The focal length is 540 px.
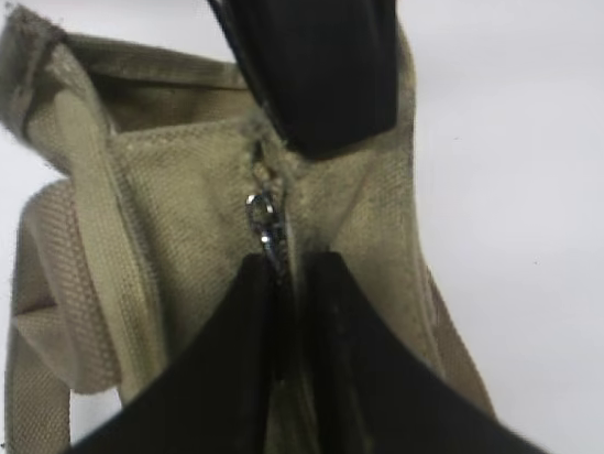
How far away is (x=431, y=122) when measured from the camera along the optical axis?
1.090ft

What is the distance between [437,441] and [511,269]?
0.926ft

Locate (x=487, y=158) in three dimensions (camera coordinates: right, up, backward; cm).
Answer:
(11.5, 4.3, -33.3)

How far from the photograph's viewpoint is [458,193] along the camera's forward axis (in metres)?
0.326

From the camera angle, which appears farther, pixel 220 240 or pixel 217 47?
pixel 217 47

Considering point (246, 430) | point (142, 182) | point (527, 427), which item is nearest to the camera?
point (246, 430)

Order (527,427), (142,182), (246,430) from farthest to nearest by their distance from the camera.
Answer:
(527,427)
(142,182)
(246,430)

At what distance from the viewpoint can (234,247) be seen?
0.118 meters

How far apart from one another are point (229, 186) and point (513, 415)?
262 millimetres

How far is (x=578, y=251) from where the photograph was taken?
13.07 inches

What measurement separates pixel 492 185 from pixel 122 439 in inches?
11.99

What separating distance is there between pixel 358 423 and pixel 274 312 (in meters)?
0.044

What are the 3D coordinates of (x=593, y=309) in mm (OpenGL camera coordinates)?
(174, -48, -329)

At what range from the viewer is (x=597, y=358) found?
32.6 cm

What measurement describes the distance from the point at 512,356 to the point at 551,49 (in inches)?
7.91

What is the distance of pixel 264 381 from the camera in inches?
3.71

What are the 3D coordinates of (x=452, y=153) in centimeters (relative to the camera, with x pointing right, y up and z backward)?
(9.3, 4.5, -33.0)

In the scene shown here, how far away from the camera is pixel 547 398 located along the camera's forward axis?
0.317m

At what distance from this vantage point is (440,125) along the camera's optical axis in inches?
13.10

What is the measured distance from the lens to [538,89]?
1.142ft

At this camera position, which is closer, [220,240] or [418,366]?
[418,366]

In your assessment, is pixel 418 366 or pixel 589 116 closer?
pixel 418 366
